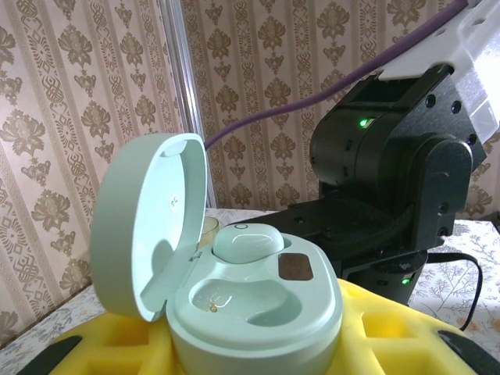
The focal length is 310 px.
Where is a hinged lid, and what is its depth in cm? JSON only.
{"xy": [150, 207], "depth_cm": 7.4}
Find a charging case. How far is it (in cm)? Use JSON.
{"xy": [264, 316], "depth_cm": 6.6}
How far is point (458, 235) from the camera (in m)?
0.572
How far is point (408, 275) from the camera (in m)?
0.166
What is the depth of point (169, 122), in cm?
80.4
